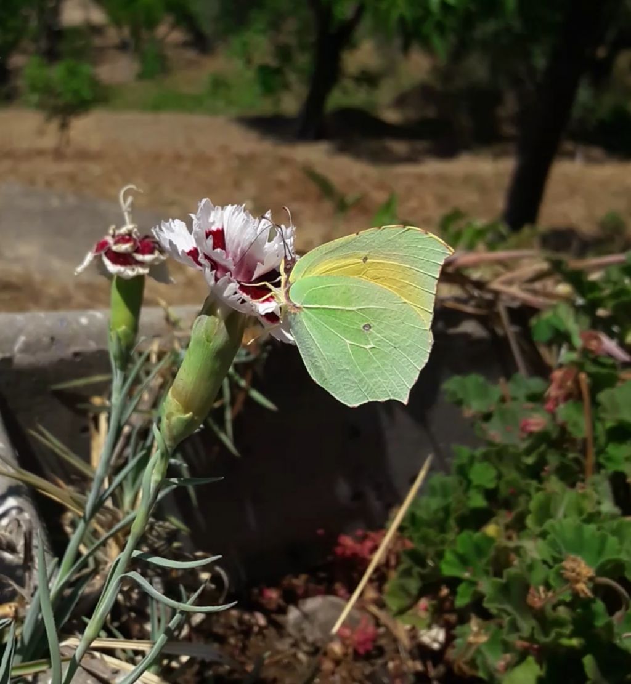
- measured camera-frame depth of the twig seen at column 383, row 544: 16 in.
